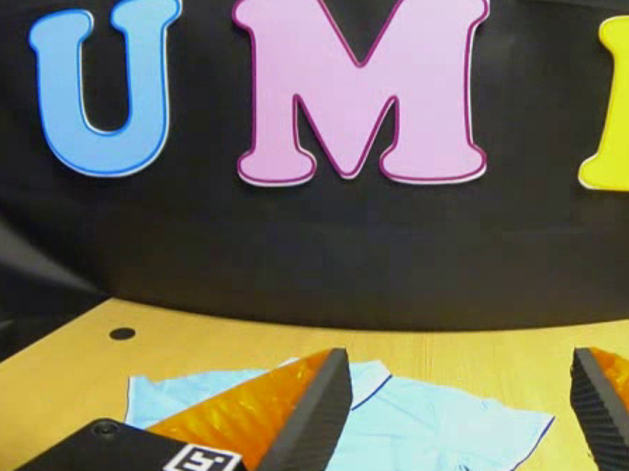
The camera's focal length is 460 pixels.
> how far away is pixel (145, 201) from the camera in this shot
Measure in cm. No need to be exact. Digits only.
75
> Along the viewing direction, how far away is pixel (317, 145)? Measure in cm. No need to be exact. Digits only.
62
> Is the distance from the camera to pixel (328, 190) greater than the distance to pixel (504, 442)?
yes
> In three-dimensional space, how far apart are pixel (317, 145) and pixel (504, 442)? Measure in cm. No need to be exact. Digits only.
51
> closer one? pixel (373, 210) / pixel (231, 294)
pixel (373, 210)
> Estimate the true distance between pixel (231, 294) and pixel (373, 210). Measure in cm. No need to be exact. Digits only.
35
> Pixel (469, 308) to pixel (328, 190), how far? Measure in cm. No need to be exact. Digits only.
33
